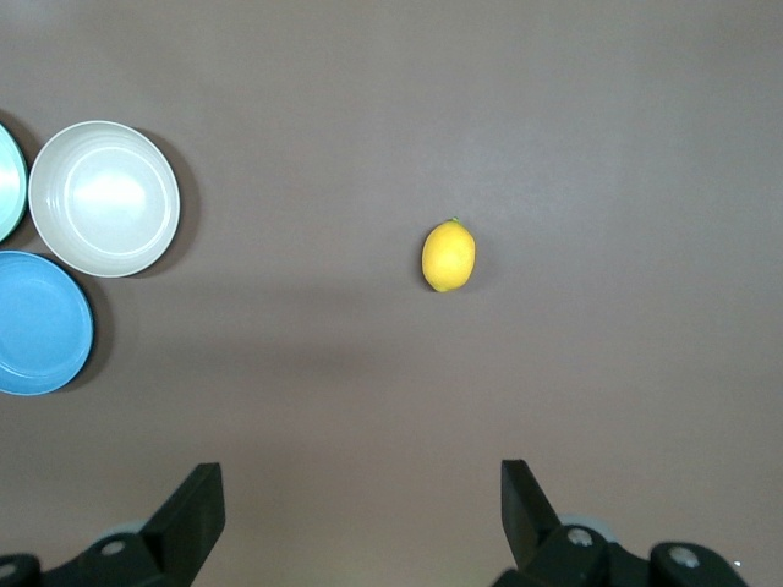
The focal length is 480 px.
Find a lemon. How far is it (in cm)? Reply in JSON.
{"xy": [449, 245], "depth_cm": 56.4}
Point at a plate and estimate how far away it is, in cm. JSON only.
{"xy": [104, 192], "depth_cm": 61.5}
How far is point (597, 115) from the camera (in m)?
0.592
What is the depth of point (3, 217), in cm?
61.8
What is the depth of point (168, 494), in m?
0.682
